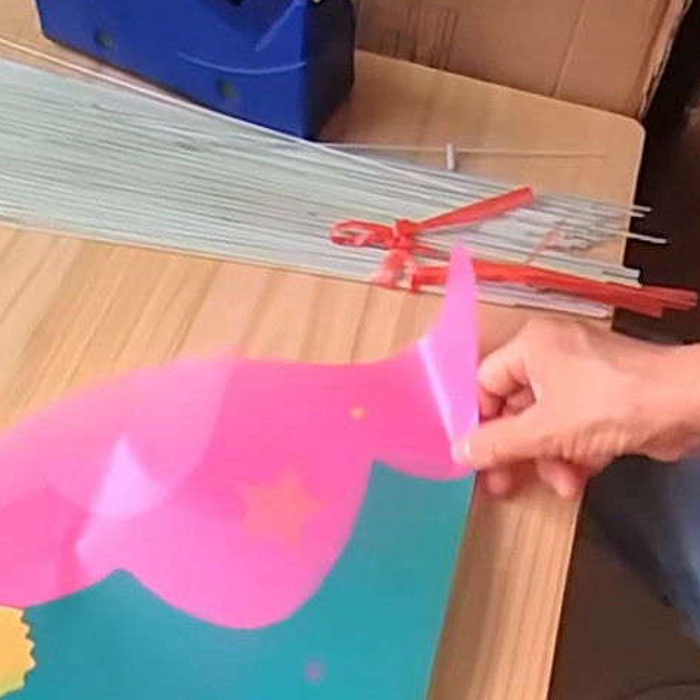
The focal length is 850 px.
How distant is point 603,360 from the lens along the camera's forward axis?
0.36 metres

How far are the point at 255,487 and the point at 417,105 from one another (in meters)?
0.28

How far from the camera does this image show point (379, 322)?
48.3cm

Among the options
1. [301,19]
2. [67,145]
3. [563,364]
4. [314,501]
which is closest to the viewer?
[563,364]

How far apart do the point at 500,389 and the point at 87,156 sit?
292 millimetres

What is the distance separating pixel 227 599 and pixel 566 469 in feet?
0.55

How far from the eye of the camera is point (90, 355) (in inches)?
18.48

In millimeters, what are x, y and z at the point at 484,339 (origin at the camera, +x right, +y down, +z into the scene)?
(77, -6, 486)

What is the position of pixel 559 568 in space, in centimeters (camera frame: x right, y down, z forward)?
(10.0, 10.4, 40.8)

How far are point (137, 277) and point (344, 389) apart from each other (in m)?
0.14

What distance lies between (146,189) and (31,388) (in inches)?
5.43

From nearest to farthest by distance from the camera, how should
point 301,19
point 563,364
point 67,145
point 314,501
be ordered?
point 563,364 → point 314,501 → point 301,19 → point 67,145

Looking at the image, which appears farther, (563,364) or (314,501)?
(314,501)

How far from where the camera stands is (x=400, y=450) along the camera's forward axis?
0.42m

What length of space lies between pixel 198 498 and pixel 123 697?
93mm

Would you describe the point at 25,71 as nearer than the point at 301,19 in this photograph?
No

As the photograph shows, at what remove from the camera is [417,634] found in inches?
15.51

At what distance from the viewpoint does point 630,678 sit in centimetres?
87.6

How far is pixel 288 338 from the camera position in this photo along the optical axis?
1.591 ft

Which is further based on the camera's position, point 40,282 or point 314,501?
point 40,282

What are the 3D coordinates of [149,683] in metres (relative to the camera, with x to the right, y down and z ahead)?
(-0.089, 0.147, 0.375)

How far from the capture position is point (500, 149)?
542 mm

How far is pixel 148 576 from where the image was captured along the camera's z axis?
0.40 metres
